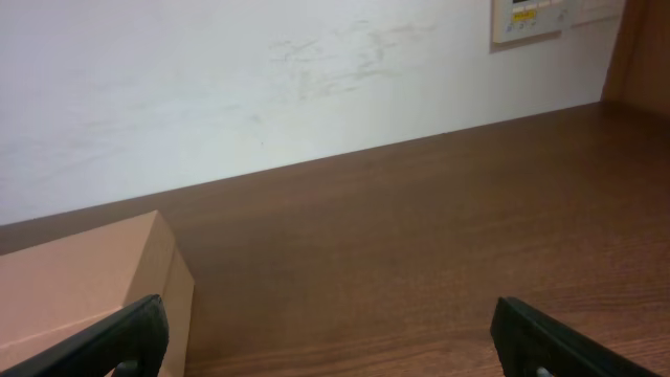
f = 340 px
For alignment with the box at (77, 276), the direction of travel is left.
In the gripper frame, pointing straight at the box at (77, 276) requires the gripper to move down.
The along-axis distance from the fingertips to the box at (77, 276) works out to 5.4 in.
